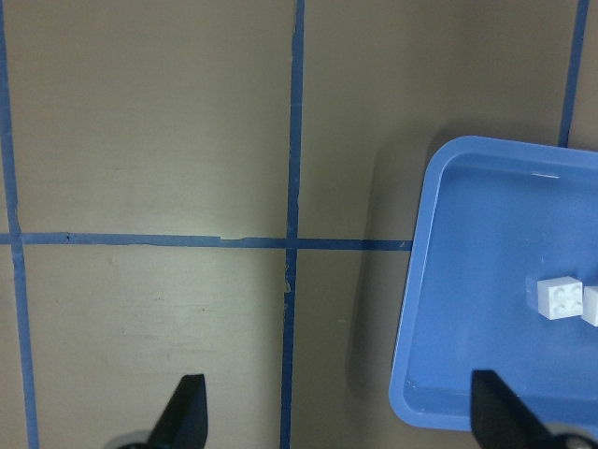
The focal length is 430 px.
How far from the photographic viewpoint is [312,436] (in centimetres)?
42.8

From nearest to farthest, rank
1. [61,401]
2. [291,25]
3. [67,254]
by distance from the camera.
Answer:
[291,25]
[67,254]
[61,401]

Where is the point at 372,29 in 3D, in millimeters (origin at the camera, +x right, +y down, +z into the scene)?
(59, -164, 361)

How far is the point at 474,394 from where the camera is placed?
5.59 inches

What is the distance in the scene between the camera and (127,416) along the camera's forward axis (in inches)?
16.27

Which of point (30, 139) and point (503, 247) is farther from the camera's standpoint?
point (503, 247)

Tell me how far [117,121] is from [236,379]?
25.6cm

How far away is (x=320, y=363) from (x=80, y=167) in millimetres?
278

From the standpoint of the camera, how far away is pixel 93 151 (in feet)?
1.205

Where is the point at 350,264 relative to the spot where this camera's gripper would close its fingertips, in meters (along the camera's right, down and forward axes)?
(0.033, -0.023, 0.238)

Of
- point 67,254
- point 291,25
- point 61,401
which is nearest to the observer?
point 291,25

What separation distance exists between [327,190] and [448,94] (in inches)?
5.23

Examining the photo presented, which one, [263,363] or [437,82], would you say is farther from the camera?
[263,363]

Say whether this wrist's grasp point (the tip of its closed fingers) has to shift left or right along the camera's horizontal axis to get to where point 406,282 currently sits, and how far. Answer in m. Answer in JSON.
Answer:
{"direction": "right", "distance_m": 0.078}

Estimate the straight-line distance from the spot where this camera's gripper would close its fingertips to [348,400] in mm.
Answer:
288

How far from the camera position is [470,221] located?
1.296 ft

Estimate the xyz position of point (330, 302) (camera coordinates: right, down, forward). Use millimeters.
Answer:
(27, 71, 403)

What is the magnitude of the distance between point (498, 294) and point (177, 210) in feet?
1.007

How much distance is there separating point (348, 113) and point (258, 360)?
0.792ft

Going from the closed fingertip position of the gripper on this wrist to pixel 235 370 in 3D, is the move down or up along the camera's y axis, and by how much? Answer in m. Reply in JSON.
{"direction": "down", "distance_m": 0.080}

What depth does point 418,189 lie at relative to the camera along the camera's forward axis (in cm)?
38.8

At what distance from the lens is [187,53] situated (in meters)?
0.357

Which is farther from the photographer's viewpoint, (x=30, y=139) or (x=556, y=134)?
(x=556, y=134)

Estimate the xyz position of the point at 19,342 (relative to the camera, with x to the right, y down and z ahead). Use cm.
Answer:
(-25.8, 10.6, 39.4)

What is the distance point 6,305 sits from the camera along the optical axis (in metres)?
0.387

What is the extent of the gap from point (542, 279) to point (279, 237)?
25.2cm

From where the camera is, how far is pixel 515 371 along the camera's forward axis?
0.426 metres
